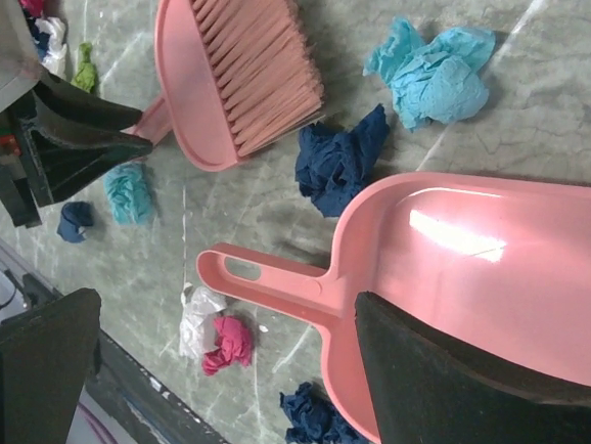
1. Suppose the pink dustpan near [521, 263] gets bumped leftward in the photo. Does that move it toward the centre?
yes
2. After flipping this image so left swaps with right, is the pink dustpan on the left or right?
left
